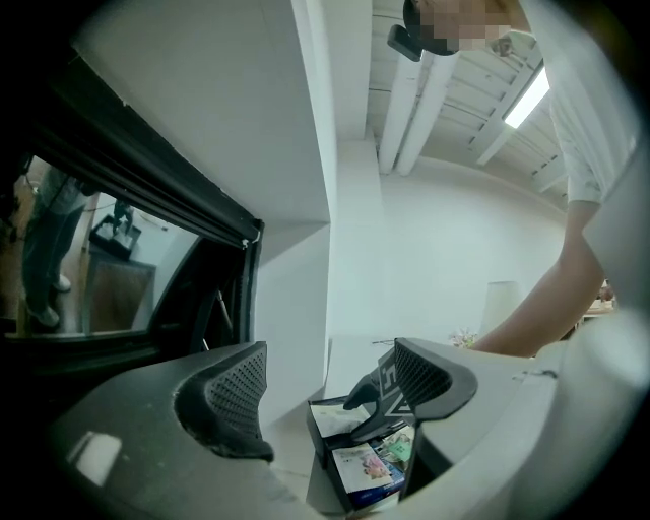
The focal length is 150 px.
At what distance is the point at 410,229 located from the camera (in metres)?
1.275

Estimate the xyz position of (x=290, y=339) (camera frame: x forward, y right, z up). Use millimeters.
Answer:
(510, -128, -284)

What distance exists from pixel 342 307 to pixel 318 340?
1.938 feet

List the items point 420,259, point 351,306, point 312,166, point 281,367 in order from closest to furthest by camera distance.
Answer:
point 312,166 < point 281,367 < point 351,306 < point 420,259

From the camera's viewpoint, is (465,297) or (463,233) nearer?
(465,297)

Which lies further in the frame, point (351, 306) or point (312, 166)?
point (351, 306)

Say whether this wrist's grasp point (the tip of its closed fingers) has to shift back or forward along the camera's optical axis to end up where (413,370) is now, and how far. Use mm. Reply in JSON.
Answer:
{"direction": "back", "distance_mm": 32}

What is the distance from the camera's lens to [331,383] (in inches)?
18.20

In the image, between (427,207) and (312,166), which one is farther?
(427,207)

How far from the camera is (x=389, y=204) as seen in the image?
4.382 feet

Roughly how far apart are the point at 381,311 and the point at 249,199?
104.8 centimetres

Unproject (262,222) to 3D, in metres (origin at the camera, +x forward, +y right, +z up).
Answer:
(0.578, -0.256, 0.153)

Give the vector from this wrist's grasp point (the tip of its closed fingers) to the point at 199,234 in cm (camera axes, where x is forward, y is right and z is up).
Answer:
(21.6, -33.5, 12.3)

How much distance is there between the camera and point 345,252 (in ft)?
3.734

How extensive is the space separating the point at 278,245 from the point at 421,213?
1368mm

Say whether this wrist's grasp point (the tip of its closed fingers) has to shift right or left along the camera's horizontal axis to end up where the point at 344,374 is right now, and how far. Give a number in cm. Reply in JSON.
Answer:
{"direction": "right", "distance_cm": 6.4}

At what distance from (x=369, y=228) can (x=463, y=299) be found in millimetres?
1113

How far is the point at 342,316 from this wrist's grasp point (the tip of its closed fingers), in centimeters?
101.6

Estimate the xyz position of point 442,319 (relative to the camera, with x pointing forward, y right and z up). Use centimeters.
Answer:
(110.1, 100.7, -50.8)

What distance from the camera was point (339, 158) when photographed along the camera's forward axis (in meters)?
1.272

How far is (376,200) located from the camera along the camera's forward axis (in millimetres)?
1185

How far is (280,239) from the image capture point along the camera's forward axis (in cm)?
58.0

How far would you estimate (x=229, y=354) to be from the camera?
77mm

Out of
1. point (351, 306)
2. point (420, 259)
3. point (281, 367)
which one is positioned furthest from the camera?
point (420, 259)

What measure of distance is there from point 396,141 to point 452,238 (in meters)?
1.021

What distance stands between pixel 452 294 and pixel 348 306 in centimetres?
97.1

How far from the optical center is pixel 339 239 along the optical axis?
3.801 ft
